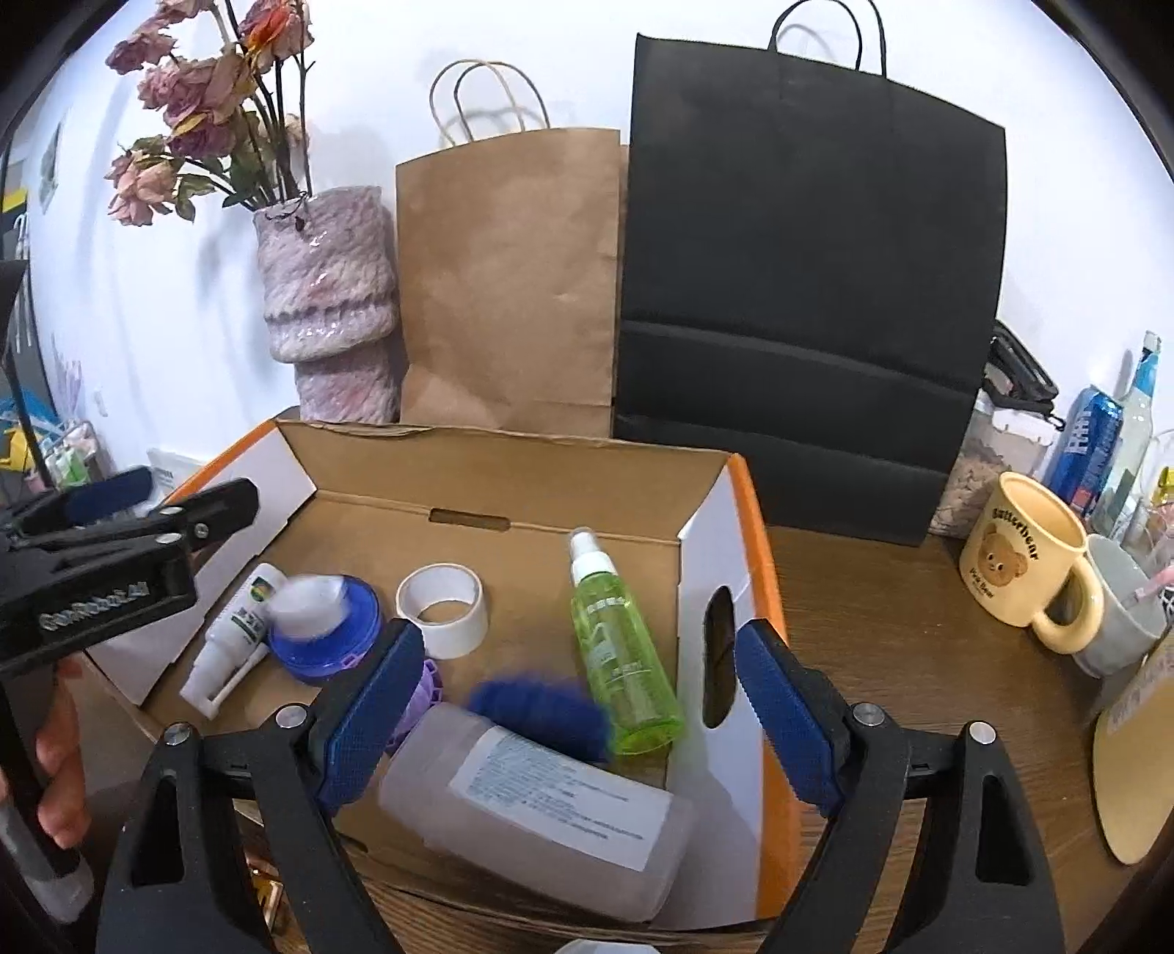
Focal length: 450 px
**How wide should I open the fingers to get around the green spray bottle? Roughly is fine.**
3 cm.

**So how far away from us is the cardboard box in this picture? Roughly is fine.**
30 cm.

**Quick one: depth of the black paper bag? Roughly is fine.**
20 cm.

